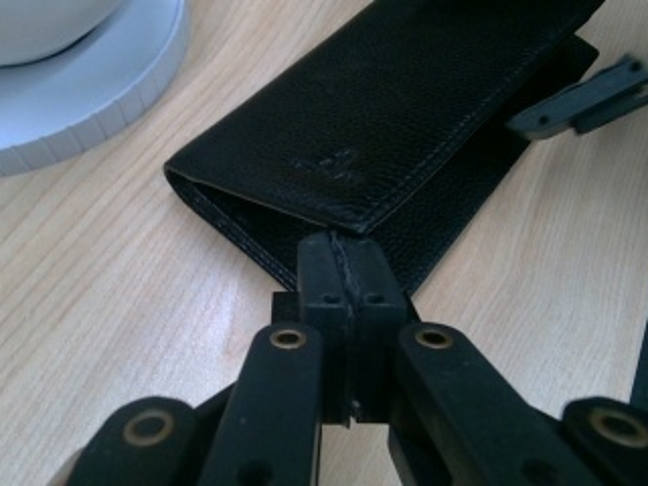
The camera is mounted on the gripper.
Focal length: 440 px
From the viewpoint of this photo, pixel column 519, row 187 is 192 millimeters away.
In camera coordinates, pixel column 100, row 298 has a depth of 145 millimeters.
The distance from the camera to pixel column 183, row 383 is 139 millimeters.
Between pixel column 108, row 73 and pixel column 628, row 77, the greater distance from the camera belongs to pixel column 108, row 73.
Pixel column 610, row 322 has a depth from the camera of 172 millimeters.
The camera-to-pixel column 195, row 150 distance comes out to 148 millimeters.
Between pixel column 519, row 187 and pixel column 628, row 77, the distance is 57 millimeters.
